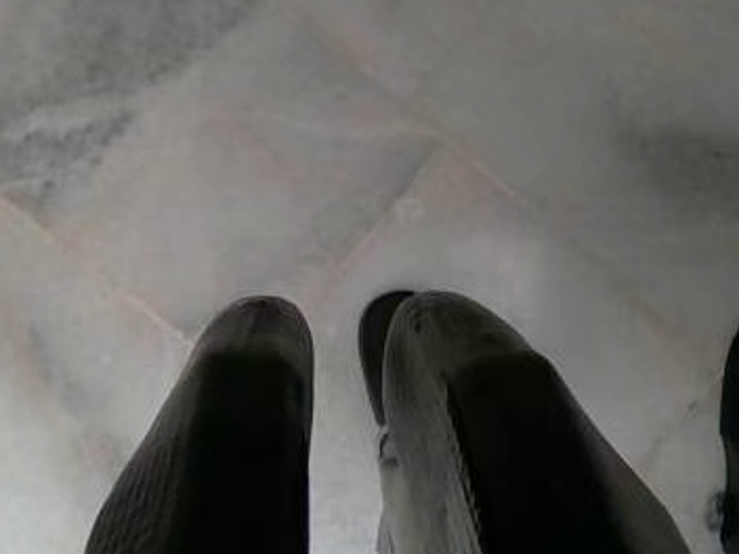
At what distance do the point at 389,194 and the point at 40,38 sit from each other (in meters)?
0.305

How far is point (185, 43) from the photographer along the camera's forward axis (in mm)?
657

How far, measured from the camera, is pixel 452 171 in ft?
2.185

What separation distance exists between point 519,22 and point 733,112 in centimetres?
17.7

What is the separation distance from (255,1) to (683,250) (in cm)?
38.3

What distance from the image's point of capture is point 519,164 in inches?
26.29

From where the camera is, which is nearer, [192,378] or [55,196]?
[192,378]

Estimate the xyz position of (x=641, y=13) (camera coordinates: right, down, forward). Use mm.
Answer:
(207, -203, 669)

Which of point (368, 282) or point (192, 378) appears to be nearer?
point (192, 378)

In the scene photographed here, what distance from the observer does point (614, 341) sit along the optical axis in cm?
67.2

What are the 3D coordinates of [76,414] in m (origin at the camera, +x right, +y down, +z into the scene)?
(-0.234, 0.110, 0.659)

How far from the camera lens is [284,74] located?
0.660 metres

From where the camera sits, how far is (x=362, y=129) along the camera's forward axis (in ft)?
2.174

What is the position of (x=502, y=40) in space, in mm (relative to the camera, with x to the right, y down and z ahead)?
(102, -183, 665)

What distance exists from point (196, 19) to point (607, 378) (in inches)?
16.71

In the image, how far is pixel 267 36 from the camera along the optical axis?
65.9cm

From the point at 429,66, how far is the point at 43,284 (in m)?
0.350

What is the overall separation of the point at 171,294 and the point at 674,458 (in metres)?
0.408

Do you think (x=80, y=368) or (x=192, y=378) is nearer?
(x=192, y=378)

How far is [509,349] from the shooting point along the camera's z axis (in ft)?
0.258

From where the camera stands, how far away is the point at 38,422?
2.159 feet
